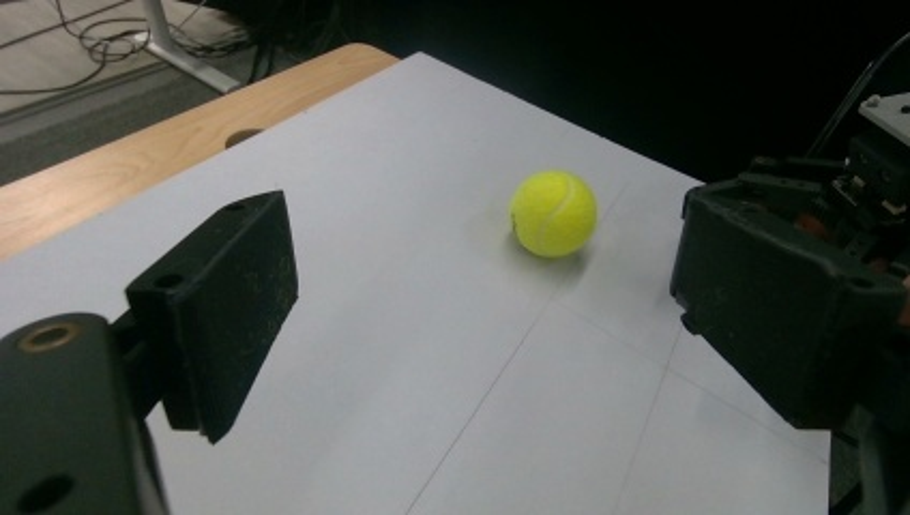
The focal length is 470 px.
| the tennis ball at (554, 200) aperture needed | 6.1 centimetres |
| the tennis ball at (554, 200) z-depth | 33.4 centimetres |
